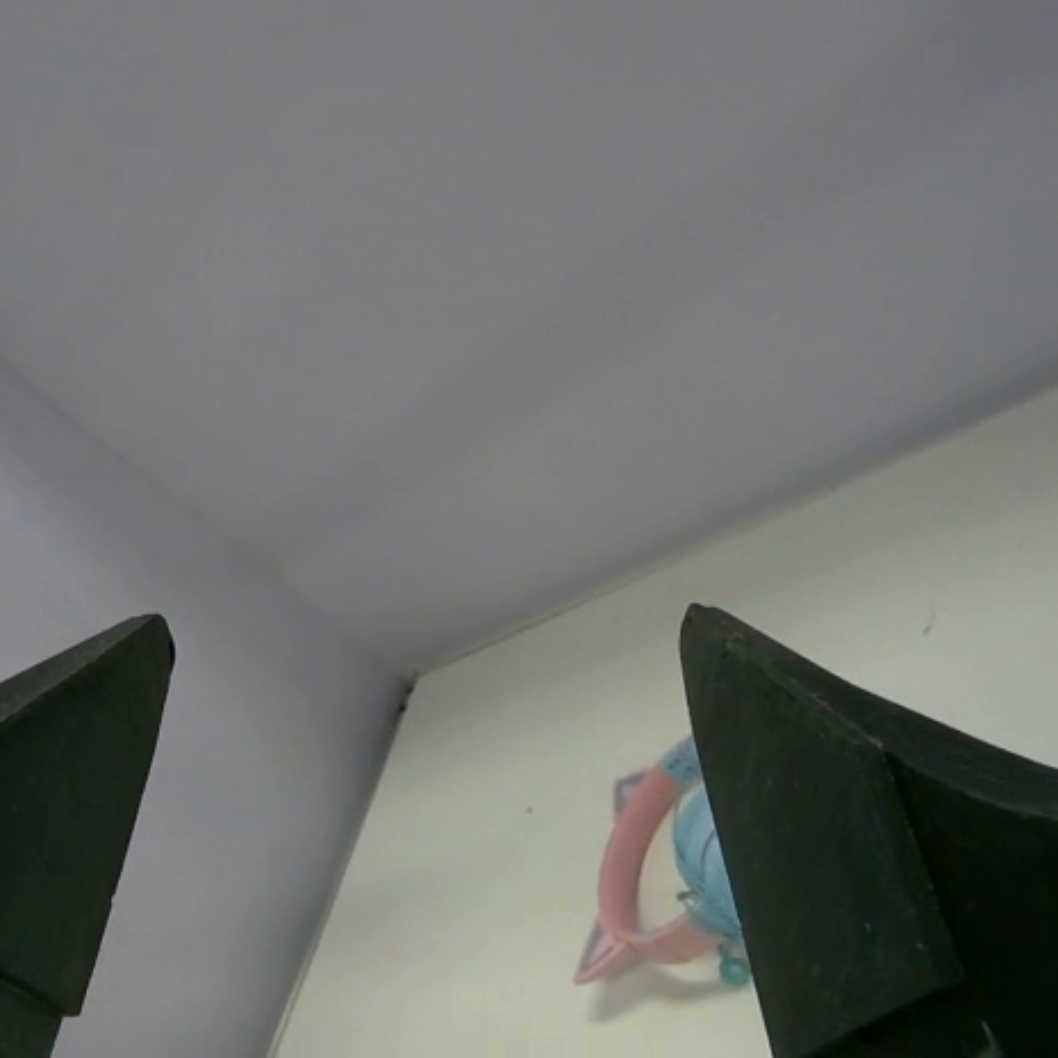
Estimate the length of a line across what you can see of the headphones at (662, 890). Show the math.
Physical size ≈ 14.9 cm
Edges: (662, 758), (662, 963)
Size in pixels = 963 - 758 = 205 px
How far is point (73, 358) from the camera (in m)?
0.98
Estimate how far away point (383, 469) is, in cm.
96.4
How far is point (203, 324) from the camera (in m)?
0.90
